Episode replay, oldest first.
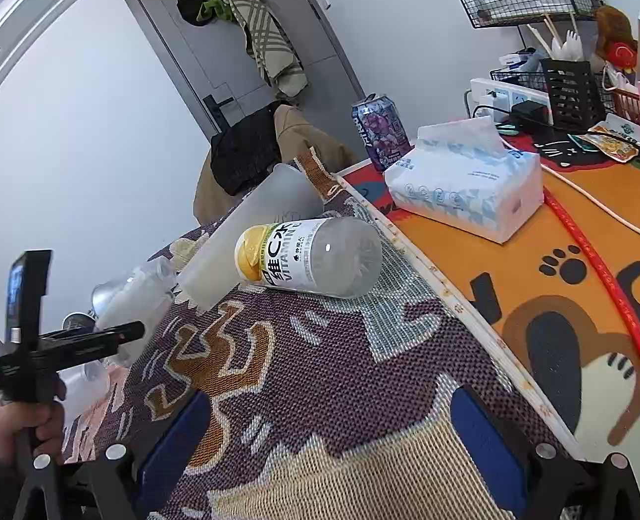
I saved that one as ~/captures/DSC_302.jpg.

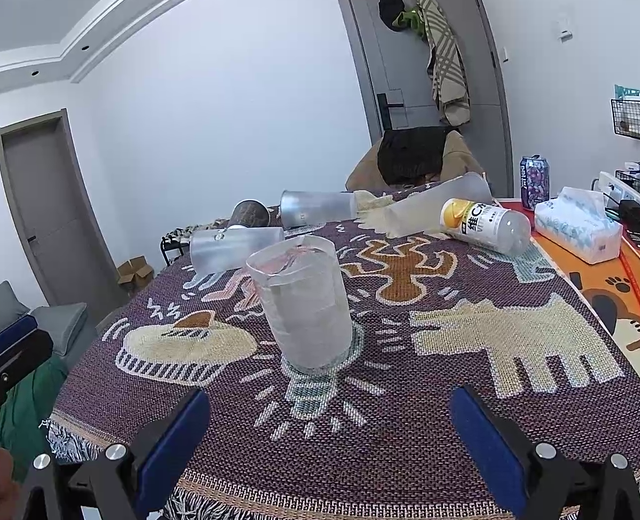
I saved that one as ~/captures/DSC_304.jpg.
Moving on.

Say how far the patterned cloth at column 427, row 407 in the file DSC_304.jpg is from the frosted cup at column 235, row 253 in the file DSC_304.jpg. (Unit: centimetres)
39.7
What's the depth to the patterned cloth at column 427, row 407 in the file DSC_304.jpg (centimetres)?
19.1
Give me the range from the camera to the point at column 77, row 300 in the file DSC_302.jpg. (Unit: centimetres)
165.4
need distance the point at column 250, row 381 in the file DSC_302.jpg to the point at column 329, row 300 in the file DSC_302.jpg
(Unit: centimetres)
9.3
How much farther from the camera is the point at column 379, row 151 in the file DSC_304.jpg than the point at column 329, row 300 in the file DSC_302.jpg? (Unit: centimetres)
91.2
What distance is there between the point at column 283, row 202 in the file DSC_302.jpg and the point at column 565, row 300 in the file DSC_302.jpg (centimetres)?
29.5
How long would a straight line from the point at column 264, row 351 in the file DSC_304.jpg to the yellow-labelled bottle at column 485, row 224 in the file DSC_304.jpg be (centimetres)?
31.8
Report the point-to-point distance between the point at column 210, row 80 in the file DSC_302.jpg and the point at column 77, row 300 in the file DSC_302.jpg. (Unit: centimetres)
168.3
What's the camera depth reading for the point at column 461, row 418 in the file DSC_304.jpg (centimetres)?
9.1
